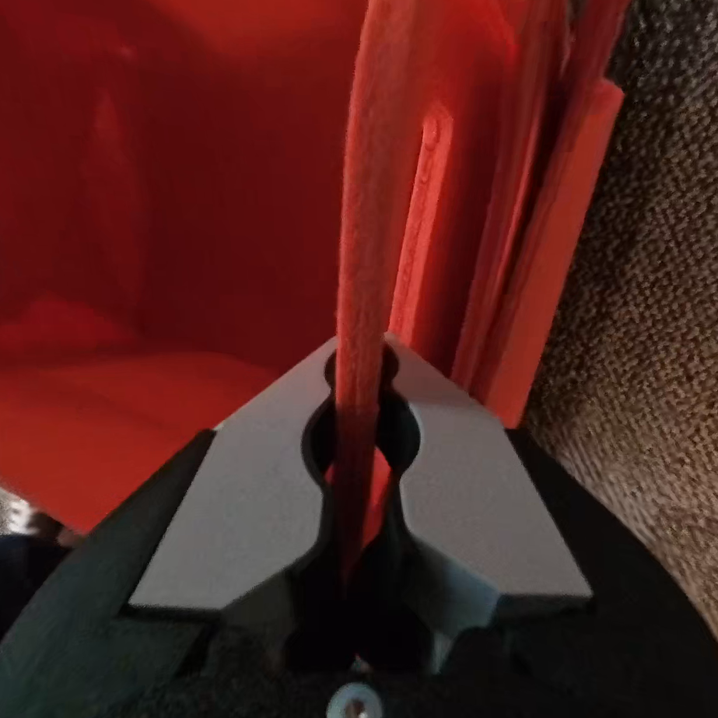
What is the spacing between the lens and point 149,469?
9.37 inches

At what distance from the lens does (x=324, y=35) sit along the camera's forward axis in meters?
0.26

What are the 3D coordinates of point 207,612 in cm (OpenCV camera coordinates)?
(-2.0, 3.4, 6.1)

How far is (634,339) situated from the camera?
0.36 metres

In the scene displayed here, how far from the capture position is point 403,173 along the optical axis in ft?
0.30

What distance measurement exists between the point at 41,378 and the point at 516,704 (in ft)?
1.18

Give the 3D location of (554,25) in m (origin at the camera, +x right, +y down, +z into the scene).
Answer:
(0.048, -0.080, 0.119)

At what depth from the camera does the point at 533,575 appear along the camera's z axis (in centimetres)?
6.5

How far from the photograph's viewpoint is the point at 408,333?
152 millimetres

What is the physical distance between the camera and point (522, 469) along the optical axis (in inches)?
3.31

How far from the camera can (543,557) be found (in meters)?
0.07

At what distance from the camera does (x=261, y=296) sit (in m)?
0.34

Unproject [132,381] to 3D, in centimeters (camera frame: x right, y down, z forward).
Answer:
(-15.5, 1.8, 32.5)
